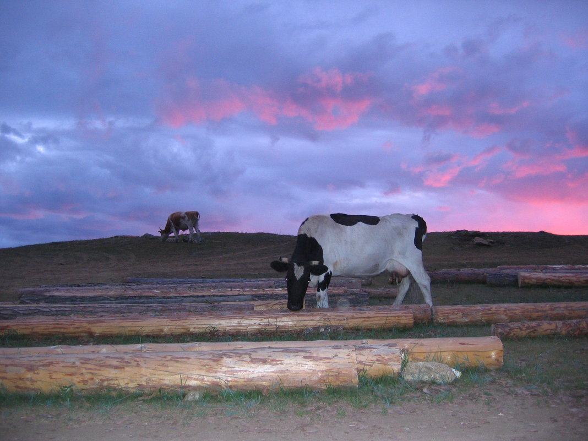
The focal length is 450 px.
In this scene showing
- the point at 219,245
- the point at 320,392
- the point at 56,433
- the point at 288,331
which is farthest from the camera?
the point at 219,245

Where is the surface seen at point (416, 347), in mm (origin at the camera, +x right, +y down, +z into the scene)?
(1773, 1833, 6566)

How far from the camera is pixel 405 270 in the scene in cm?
1185

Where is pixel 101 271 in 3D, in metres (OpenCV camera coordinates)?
(-9.95, 2.61, 23.39)

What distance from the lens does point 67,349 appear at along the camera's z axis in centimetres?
662

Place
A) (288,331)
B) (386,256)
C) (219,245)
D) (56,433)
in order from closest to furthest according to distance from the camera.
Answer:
(56,433), (288,331), (386,256), (219,245)

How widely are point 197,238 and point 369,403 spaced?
31.3 meters

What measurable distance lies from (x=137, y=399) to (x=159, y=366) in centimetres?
45

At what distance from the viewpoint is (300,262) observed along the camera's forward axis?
9750mm

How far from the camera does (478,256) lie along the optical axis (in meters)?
24.2

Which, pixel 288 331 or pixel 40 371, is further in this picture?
pixel 288 331

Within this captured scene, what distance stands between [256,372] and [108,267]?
2148 cm

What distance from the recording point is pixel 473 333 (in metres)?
8.89

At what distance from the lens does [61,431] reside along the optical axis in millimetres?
4793

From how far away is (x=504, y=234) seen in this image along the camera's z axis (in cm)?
3083

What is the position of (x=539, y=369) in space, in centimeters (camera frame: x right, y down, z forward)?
(353, 214, 652)

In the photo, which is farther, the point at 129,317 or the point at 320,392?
the point at 129,317

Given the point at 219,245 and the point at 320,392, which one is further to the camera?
the point at 219,245

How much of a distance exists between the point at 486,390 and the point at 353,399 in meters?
1.78

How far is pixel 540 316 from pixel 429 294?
9.28 ft

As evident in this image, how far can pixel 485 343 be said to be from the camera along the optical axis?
6508 mm

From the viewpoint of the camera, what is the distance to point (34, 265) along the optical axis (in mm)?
25797

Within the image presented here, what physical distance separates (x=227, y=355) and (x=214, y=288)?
7.51 meters
